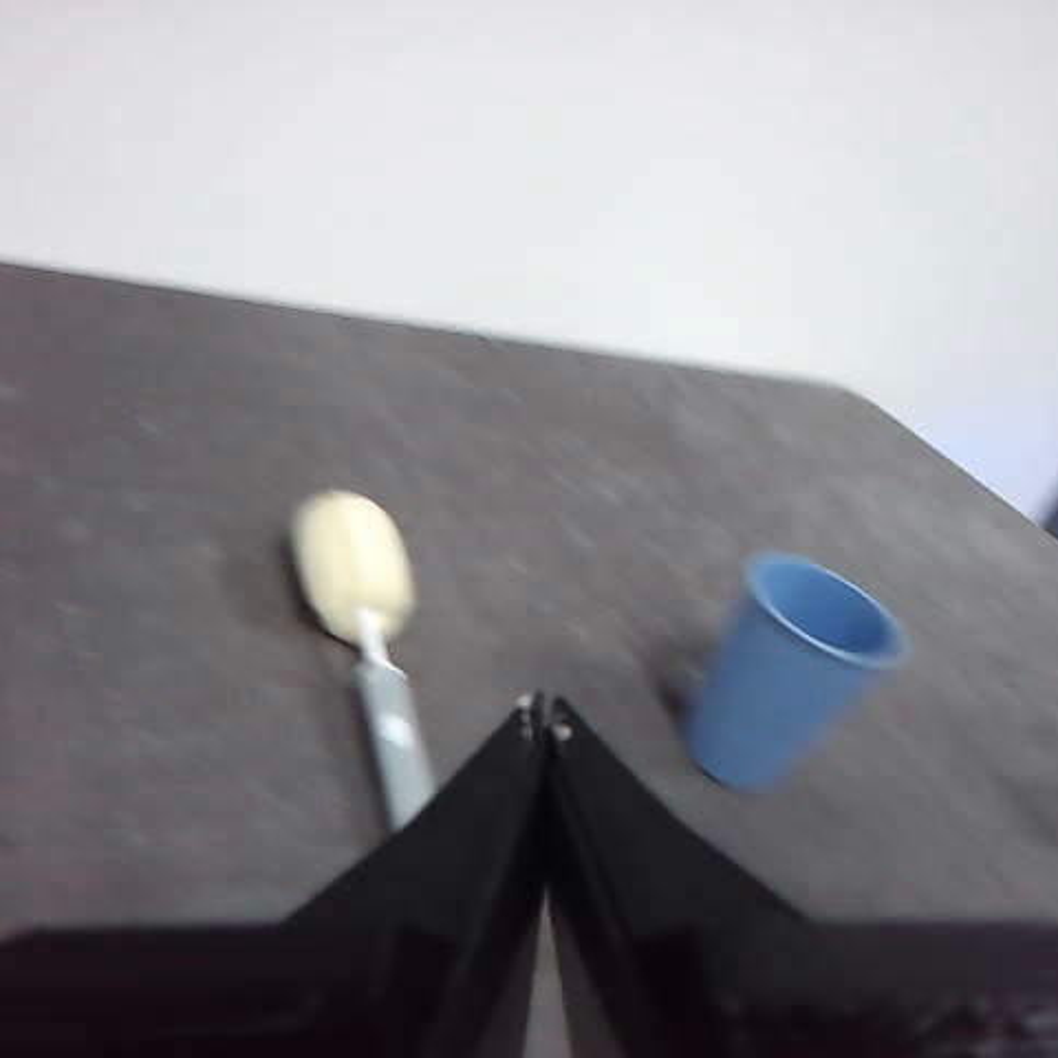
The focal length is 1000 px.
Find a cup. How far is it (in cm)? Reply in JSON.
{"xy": [807, 644], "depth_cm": 47.1}
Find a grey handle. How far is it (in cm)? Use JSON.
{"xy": [386, 695], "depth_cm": 46.7}
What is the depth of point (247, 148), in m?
0.752
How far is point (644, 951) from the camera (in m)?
0.071
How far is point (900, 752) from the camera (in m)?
0.616
